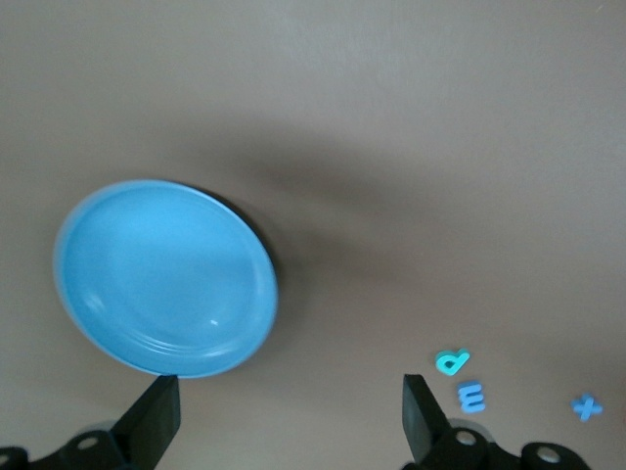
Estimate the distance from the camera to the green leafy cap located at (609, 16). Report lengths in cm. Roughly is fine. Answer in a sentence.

I can't find the green leafy cap in this picture.

How far off is the can located at (299, 423) from whoever took this picture? Report lengths in cm. Roughly is fine. Tell me briefly.

I don't see the can anywhere in the frame.

